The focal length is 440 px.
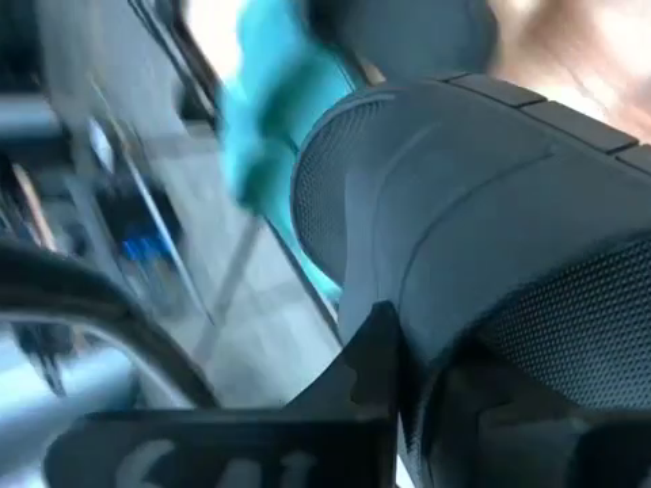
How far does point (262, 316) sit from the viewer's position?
2768mm

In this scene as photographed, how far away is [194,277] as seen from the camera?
3594 millimetres

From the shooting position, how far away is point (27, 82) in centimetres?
464.2

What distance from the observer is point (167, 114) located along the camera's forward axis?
3.148 metres

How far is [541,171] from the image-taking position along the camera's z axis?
0.288ft

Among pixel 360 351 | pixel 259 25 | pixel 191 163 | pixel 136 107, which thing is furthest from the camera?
pixel 136 107

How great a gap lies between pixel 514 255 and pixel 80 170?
5123 mm

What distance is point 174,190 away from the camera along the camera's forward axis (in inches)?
136.23

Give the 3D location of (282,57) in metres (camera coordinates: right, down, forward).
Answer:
(-0.032, -0.143, 0.342)

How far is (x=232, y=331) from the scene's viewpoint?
3.223 meters

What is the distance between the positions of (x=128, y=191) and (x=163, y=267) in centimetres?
64.7

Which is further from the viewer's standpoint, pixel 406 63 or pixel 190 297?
pixel 190 297

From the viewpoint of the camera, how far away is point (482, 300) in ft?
0.245

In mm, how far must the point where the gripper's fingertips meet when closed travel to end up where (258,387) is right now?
3201

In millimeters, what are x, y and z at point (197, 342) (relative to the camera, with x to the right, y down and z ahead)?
(-1101, 854, 3927)

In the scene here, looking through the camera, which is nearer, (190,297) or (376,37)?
(376,37)

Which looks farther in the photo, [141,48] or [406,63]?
[141,48]

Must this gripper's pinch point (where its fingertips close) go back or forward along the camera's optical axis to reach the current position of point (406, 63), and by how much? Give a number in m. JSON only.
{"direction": "forward", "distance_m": 0.175}

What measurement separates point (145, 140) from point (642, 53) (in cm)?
383.5

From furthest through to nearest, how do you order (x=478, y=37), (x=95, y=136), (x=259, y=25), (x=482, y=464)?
(x=95, y=136), (x=259, y=25), (x=478, y=37), (x=482, y=464)

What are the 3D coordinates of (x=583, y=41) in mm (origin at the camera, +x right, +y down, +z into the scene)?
(161, -127, 258)

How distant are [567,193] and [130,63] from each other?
12.921 ft

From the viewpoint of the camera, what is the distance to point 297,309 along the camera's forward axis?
239.1 cm

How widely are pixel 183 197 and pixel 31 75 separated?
2.646m

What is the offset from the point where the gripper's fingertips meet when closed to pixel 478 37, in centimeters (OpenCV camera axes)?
(6.3, -13.5, 12.8)

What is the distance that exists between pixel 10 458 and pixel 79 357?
2.723ft

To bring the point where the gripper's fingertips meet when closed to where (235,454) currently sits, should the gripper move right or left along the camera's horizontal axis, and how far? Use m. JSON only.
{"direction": "left", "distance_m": 0.028}
